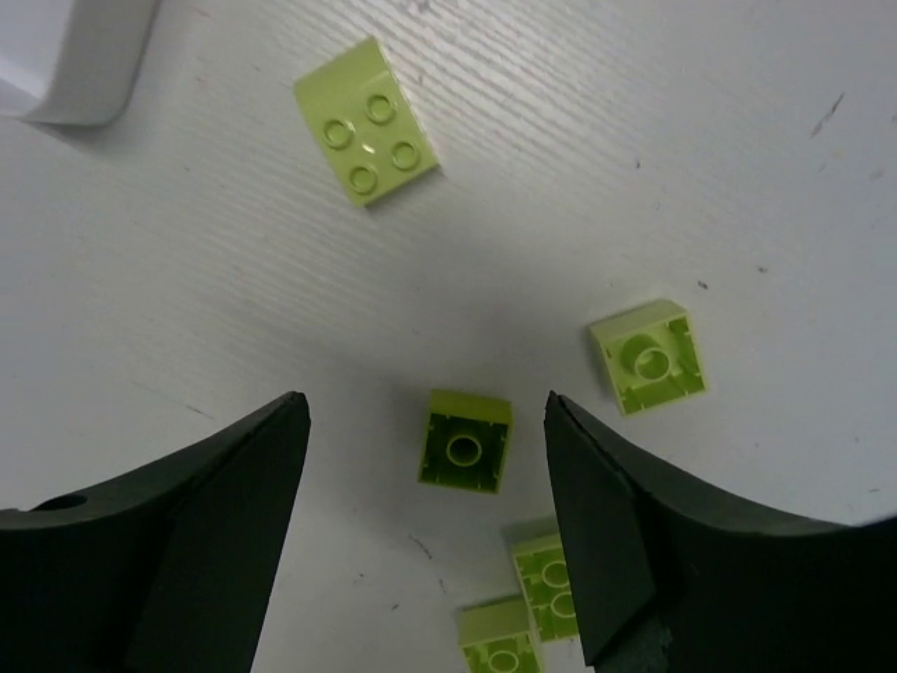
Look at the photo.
Give the 3D distance separating the lime brick seen at (468, 426) and the green brick seen at (359, 118). I need it in mm. Number only. 114
Teleop here, how wide is the green brick seen at (359, 118) so I can set the jaws? I need it in mm. Number only. 31
The length of the green brick seen at (359, 118) is what? I need it in mm. Number only. 45
Width across the lime brick seen at (468, 426), please. I need it in mm. Number only. 30
